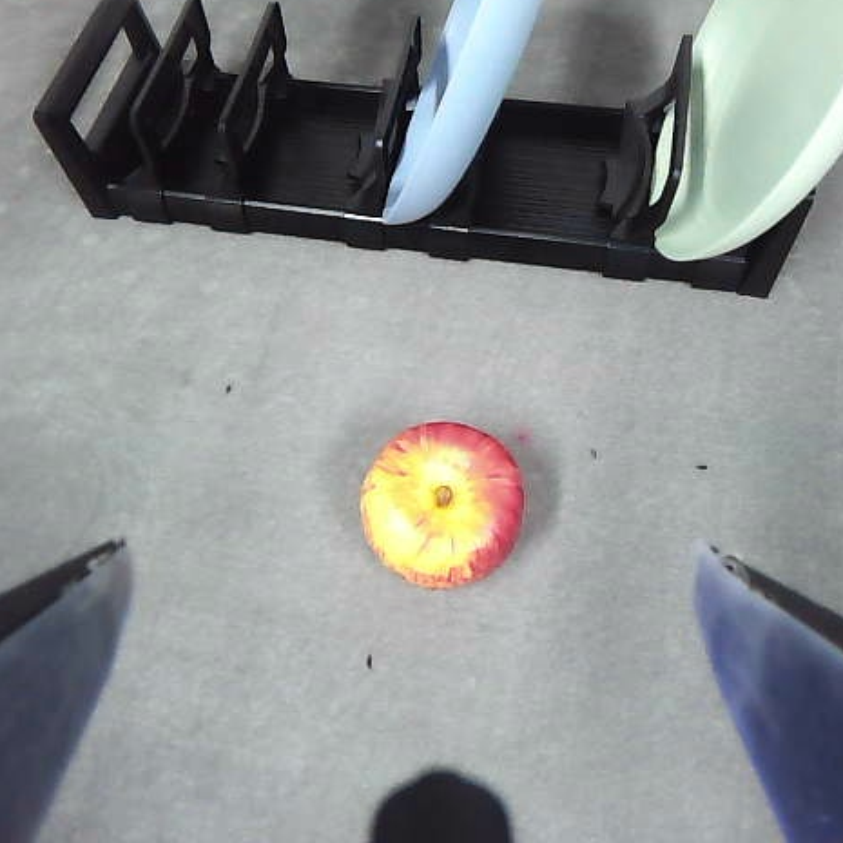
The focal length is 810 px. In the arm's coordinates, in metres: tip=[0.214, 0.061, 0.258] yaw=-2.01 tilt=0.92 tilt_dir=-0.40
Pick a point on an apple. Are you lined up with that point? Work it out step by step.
Apple: pixel (443, 506)
Where the gripper would land if lowered vertically: (451, 773)
Error right in the image ≈ -0.002 m
Error up in the image ≈ 0.094 m
Image right, in the arm's axes = (cos(yaw), sin(yaw)) = (cos(-2.01), sin(-2.01)) = (-0.425, -0.905)
Image up, in the arm's axes = (-sin(yaw), cos(yaw)) = (0.905, -0.425)
Move = error right × image right + error up × image up = -0.002 × (-0.425, -0.905) + 0.094 × (0.905, -0.425) = (0.086, -0.038) m
Target = tip + move = (0.214, 0.061) + (0.086, -0.038) = (0.300, 0.023) m
Distance to move = √(0.086² + (-0.038)²) = 0.094 m
Lined up (within 0.02 m)? 0.094 ≥ 0.02, so no
